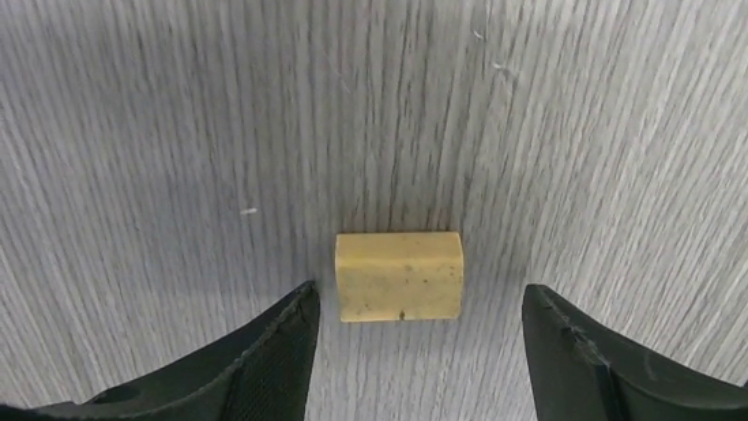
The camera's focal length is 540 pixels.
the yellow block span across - 31 millimeters
